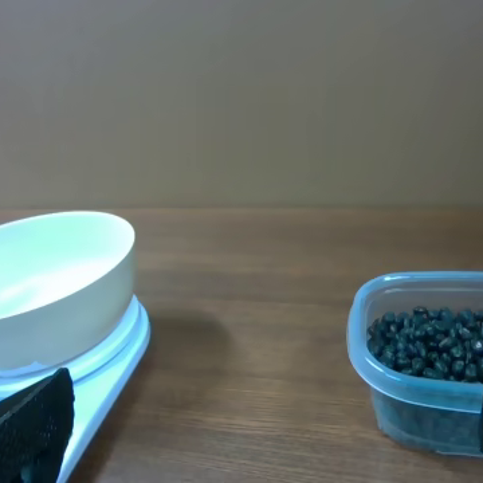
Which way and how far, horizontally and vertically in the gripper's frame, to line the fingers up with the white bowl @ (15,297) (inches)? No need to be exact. 9 in left, 5 in down
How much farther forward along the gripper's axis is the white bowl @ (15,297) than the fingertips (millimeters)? 255 mm
